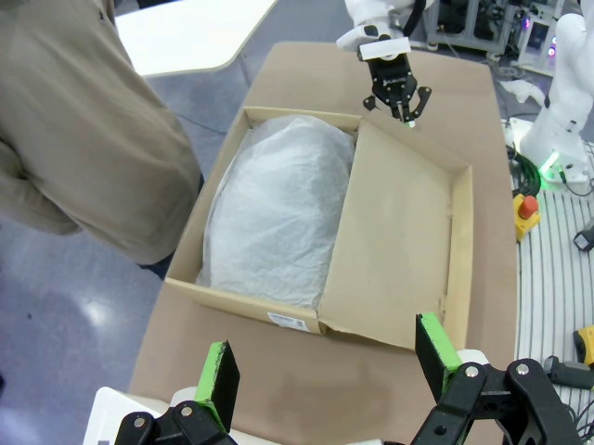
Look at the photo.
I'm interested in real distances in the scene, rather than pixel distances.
distance from the point at (195, 137) to the point at (400, 211) - 176 centimetres.
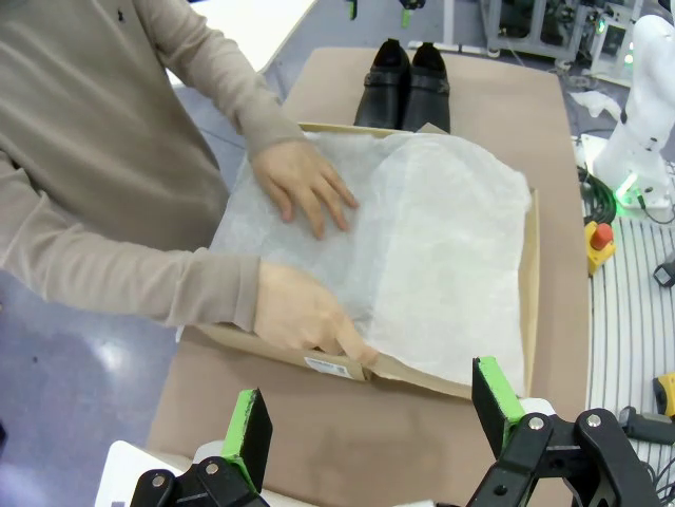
distance from the point at (128, 145) to the point at (291, 238) - 27 centimetres.
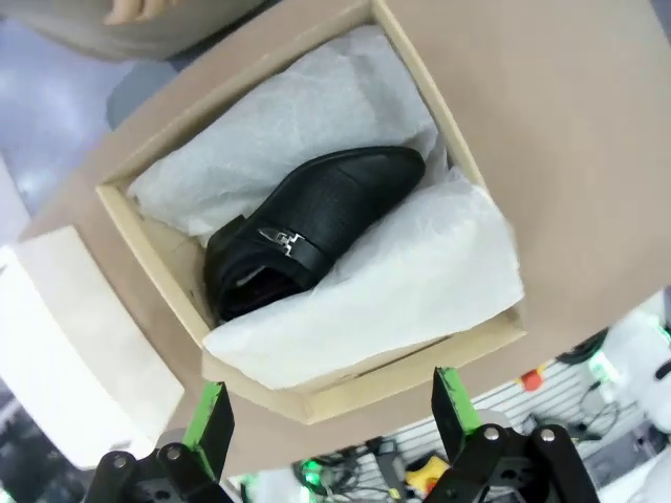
distance from the point at (182, 484) to the point at (486, 37) - 48 centimetres.
